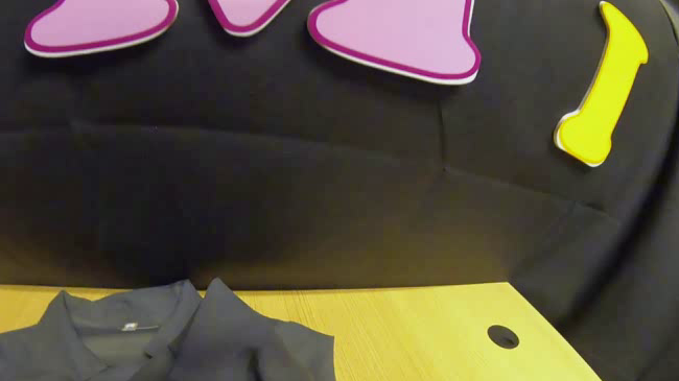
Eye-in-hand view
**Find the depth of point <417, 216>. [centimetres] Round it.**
about 35cm

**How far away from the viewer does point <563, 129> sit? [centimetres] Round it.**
about 32cm

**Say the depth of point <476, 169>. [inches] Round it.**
about 13in

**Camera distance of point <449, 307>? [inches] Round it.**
about 17in

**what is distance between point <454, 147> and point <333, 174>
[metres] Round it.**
about 0.12m

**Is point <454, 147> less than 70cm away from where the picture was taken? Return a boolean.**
true

